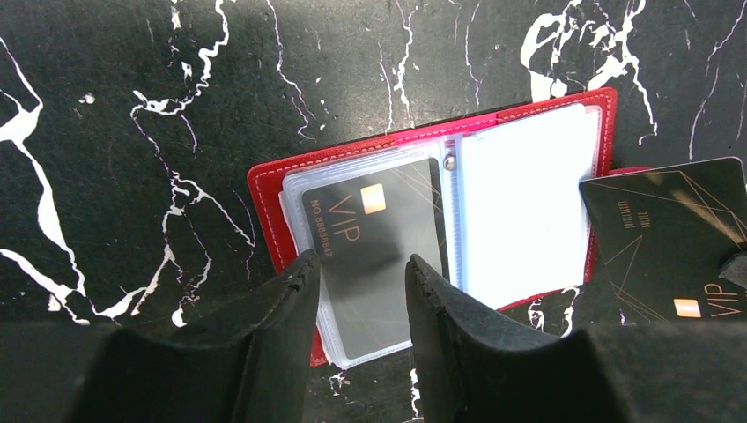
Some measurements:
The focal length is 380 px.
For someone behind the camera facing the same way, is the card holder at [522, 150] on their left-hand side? no
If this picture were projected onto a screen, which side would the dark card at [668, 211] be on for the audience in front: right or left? right
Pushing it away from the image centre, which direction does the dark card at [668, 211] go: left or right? right
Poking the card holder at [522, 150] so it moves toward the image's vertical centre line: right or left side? right
